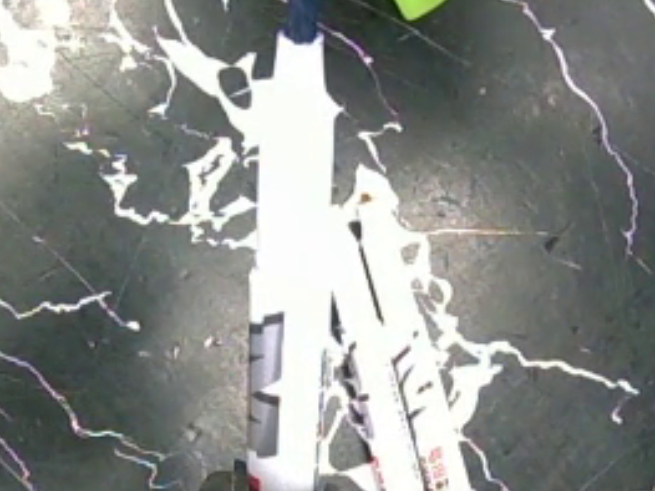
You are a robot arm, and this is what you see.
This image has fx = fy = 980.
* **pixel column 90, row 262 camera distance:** 218 mm
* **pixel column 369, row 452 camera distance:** 239 mm
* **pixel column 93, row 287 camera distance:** 219 mm
